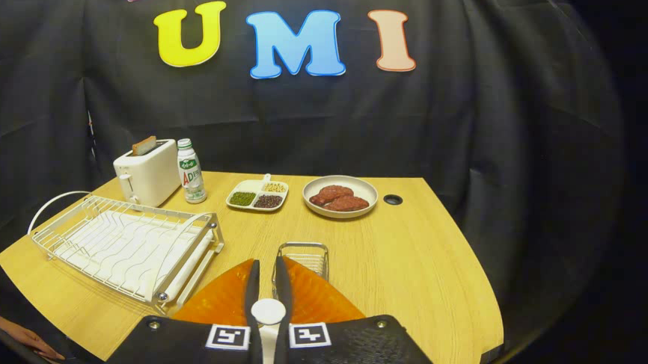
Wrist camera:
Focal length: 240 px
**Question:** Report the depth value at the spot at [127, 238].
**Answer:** It's 16.4 in away.

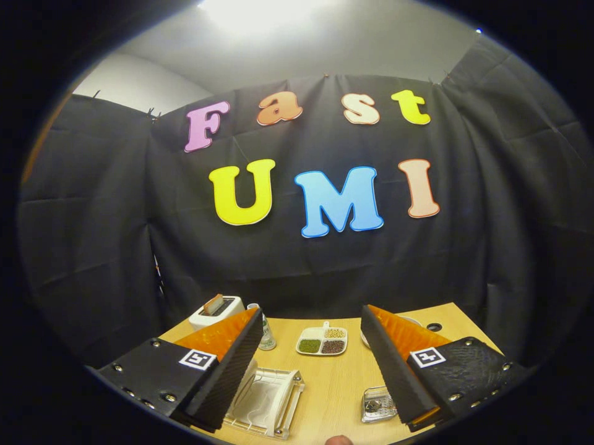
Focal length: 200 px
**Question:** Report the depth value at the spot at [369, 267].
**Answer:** It's 31.3 in away.

